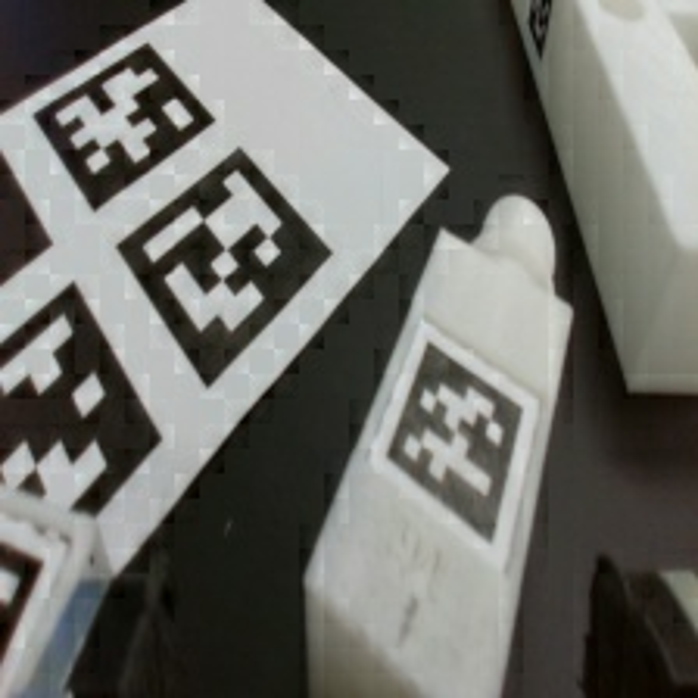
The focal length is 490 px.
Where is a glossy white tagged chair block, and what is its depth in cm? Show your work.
Pixel: (412, 578)
Opposite edges: (363, 437), (541, 470)
Apparent size = sqrt((541 - 363)^2 + (470 - 437)^2) = 181 px
True size ≈ 3.2 cm
Depth = focal length * true size / apparent size = 490 * 3.2 / 181 = 8.7 cm
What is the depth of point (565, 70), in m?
0.180
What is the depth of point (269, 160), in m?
0.179
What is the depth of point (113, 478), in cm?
12.0
